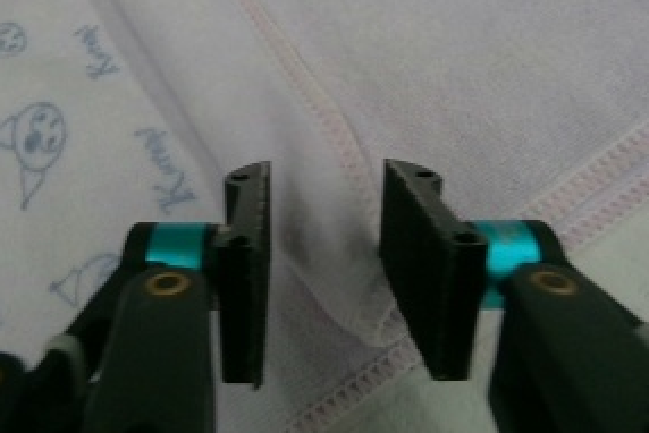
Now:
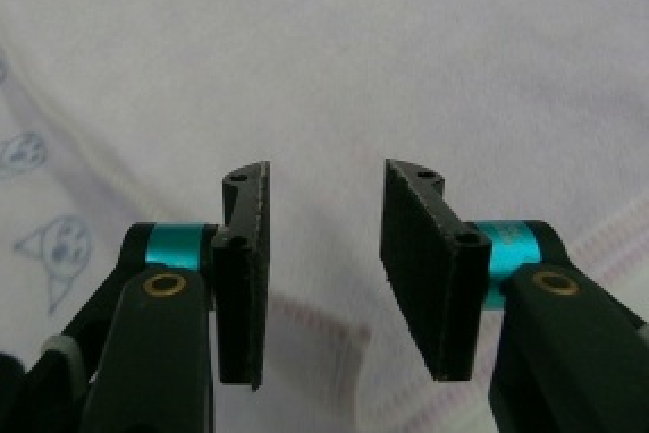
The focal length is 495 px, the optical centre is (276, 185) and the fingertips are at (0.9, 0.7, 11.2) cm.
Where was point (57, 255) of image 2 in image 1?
[30, 144]
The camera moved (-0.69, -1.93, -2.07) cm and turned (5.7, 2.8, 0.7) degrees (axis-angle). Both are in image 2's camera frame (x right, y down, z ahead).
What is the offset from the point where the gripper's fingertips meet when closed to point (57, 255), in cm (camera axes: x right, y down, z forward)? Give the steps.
Same point in image 1: (30, 144)
Lens distortion: small
With the camera's turn undone = (30, 144) rotated by (-5.7, -2.8, -0.7) degrees = (0, 196)
Parallax in y = 196 − 255 = -59 px
Pixels from centre = 196 − 185 = 11 px
Depth = (focal length × move down − pixels from centre × move ahead) / parallax = (495 × (-1.93) − 11 × (-2.07)) / (-59) = (-955.35 − (-22.77)) / (-59) = -932.58 / (-59) = 15.8 cm
Right of the camera = (x − centre x) × depth / focal length = (57 − 276) × 15.8 / 495 = -7.0 cm
Down from the camera = (y − centre y) × depth / focal length = (255 − 185) × 15.8 / 495 = 2.2 cm
From the fingertips = (right, down, depth) − fingertips = (-7.0, 2.2, 15.8) − (0.9, 0.7, 11.2) = (-7.9, 1.5, 4.6) cm
Between the fingers? no
